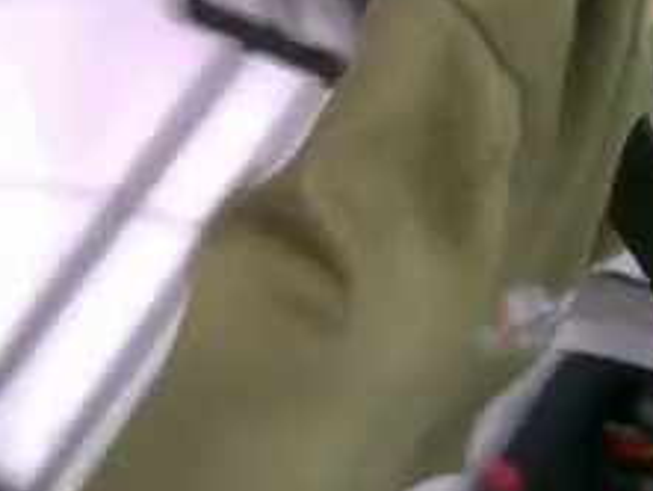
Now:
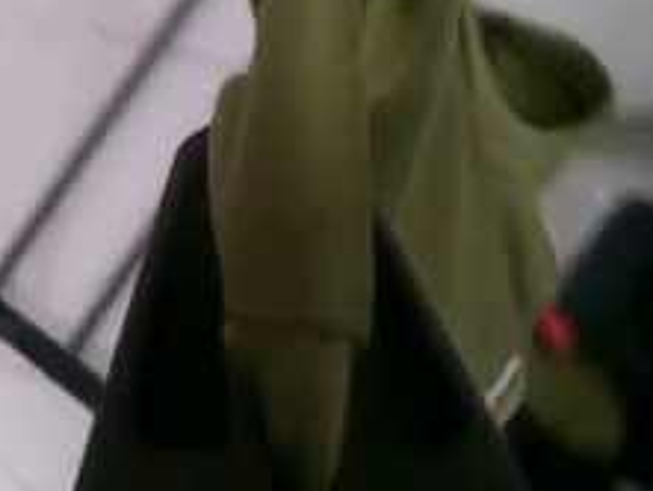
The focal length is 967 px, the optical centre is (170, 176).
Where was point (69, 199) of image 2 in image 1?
[34, 350]
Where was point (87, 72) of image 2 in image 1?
[54, 227]
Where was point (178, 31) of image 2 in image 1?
[143, 190]
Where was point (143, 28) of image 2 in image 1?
[109, 187]
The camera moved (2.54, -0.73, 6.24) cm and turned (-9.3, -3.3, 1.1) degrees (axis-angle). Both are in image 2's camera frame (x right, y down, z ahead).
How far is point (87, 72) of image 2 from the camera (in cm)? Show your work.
Same point in image 1: (54, 227)
Lens distortion: small
Without the rotation = (54, 227) rotated by (9.3, 3.3, -1.1) degrees = (109, 71)
Parallax in x = 109 - 87 = 22 px
Pixels from centre = 109 - 170 = -61 px
Depth = (focal length · move right - pixels from centre · move ahead) / parallax = (967 · 2.54 - (-61) · 6.24) / 22 = (2456.18 - (-380.64)) / 22 = 2836.82 / 22 = 128.9 cm
